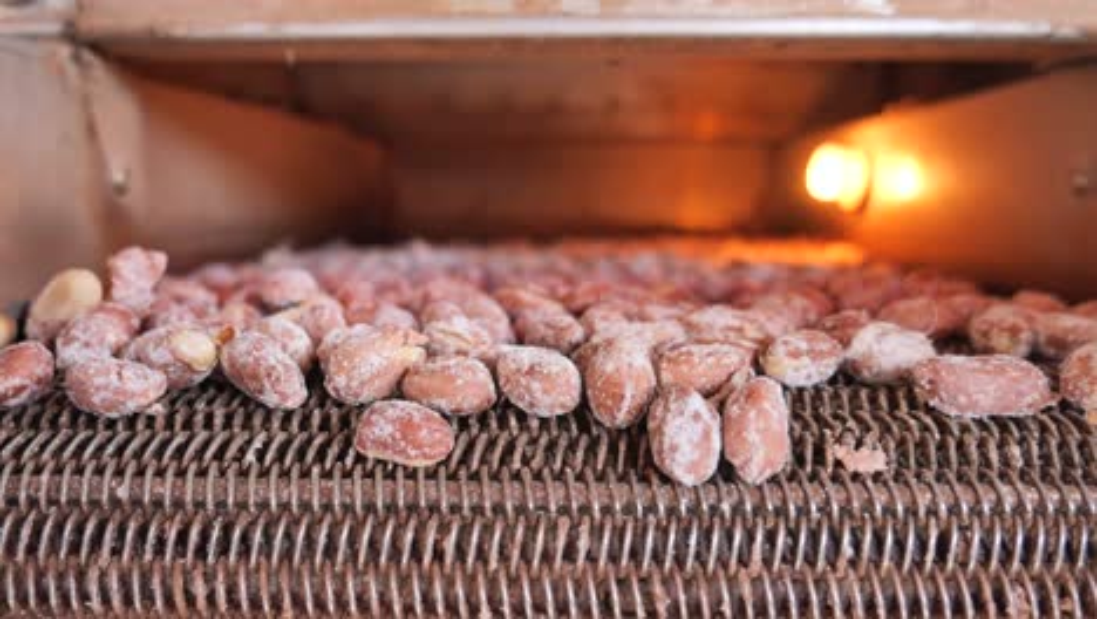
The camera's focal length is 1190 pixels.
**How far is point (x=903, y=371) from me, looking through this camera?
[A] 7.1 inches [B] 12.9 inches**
A

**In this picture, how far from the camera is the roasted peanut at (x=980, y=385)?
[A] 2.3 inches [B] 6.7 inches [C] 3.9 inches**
B

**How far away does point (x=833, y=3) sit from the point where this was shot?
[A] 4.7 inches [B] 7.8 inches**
B

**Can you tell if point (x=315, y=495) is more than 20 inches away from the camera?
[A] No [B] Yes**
A

